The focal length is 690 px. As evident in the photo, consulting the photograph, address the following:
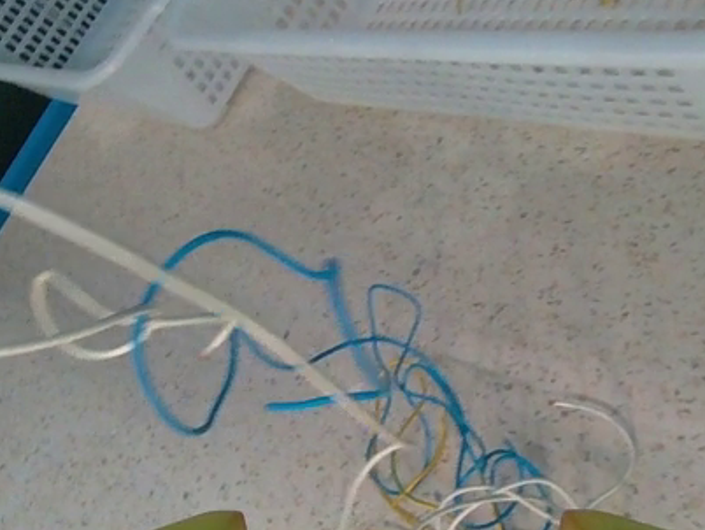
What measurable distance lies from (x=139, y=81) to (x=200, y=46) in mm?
93

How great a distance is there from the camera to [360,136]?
438 mm

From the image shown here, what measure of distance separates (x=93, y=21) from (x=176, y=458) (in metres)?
0.504

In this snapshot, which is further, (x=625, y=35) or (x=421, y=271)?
(x=421, y=271)

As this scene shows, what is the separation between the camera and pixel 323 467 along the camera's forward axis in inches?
13.39

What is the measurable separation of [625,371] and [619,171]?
10.1 cm

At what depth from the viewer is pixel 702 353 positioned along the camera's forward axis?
0.874 ft

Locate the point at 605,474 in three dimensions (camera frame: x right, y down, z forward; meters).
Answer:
(0.101, 0.084, 0.266)

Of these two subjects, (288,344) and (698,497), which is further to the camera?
(288,344)

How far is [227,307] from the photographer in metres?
0.432

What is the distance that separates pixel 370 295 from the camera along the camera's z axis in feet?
1.227

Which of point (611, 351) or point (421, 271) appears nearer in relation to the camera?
point (611, 351)

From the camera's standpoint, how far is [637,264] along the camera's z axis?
0.980 ft

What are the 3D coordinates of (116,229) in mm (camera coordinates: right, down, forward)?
(-182, -27, 543)

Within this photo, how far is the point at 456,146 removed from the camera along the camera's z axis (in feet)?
1.278

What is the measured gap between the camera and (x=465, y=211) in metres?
0.365

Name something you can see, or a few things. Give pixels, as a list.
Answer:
- white cable (165, 279)
- blue cable (241, 237)

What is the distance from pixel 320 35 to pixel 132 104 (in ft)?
0.803
